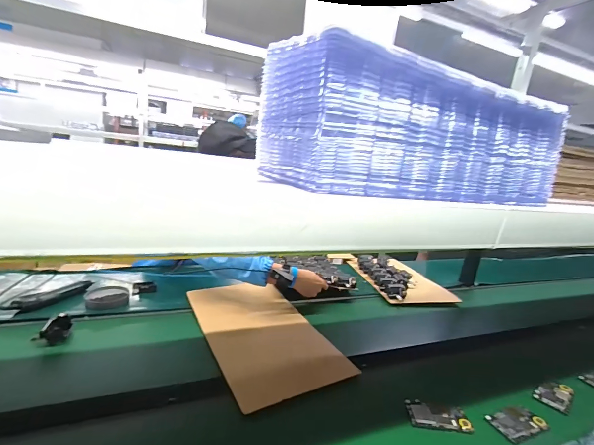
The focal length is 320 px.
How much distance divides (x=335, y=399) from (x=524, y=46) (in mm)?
1415

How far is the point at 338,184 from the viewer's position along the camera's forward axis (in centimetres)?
31.9

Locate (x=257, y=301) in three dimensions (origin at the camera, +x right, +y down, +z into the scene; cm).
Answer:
(-12.8, 25.2, 101.7)

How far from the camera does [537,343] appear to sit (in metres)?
0.992

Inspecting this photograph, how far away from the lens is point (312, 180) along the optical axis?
31.5 cm

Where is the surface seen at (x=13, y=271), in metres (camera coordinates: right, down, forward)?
(-0.995, 0.173, 1.112)

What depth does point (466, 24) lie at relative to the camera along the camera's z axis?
134.2cm

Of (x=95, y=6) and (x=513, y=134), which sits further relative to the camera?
(x=95, y=6)

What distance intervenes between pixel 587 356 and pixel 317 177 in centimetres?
108.2

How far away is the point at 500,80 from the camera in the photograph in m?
1.304

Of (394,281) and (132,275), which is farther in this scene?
(394,281)

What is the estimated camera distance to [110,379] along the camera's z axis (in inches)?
29.18

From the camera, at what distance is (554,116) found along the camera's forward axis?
44.2cm

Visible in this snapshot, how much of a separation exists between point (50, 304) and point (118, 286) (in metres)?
0.175

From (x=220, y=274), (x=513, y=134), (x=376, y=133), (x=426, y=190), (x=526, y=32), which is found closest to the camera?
(x=376, y=133)

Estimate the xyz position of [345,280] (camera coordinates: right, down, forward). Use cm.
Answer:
(17.4, 20.6, 113.3)

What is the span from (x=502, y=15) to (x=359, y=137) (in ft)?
4.647

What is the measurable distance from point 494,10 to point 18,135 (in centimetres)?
161.5

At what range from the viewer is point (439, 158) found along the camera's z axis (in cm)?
36.5

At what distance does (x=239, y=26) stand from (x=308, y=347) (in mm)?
884

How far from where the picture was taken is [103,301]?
3.037 ft

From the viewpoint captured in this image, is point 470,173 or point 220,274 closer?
point 470,173

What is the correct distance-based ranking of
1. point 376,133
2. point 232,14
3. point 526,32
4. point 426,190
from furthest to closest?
point 526,32 → point 232,14 → point 426,190 → point 376,133
